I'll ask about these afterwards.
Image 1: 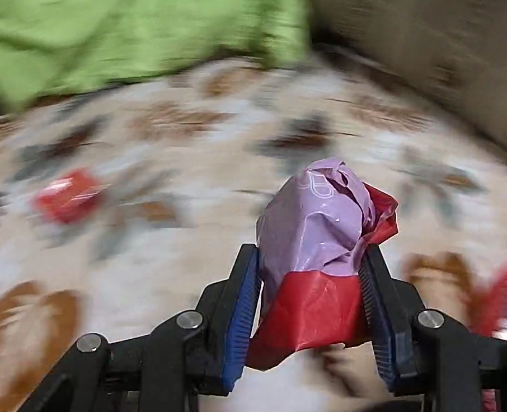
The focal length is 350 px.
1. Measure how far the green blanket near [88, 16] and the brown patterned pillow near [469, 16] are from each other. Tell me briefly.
Best guess: 69.6cm.
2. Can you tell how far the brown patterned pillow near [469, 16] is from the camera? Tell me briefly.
About 41.9cm.
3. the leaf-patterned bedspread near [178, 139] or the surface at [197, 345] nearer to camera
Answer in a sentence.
The surface at [197, 345] is closest.
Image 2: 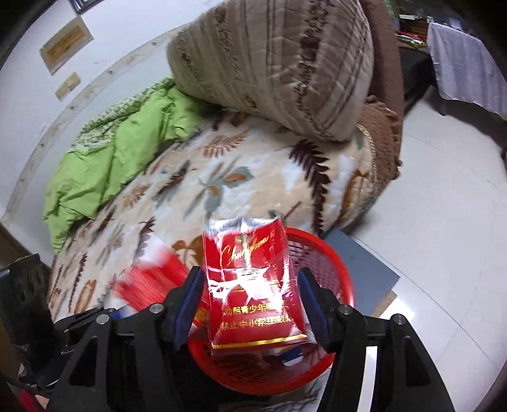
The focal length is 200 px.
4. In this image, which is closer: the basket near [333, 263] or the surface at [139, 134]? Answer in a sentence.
The basket near [333, 263] is the nearer one.
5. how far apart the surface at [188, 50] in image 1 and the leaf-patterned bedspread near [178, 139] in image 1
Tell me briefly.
Roughly 28.5cm in a straight line.
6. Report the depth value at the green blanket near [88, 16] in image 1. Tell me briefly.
Maybe 53.8cm.
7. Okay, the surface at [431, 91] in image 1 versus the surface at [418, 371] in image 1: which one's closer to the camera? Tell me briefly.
The surface at [418, 371] in image 1, it seems.
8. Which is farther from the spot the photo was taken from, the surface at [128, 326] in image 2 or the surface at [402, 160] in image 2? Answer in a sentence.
The surface at [402, 160] in image 2 is the more distant one.
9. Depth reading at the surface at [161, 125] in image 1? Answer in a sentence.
The camera is 49.8cm from the surface at [161, 125] in image 1.
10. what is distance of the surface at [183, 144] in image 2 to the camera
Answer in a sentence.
It's roughly 67.5cm from the lens.
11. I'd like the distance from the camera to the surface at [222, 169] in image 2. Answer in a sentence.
The depth is 42.6cm.
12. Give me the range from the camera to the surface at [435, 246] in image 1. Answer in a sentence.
Its depth is about 32.0cm.
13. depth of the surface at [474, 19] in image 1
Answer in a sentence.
The depth is 41.2cm.
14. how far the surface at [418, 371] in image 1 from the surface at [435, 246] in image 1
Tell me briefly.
Around 30.1cm, point to point.
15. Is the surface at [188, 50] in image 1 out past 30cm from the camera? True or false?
true
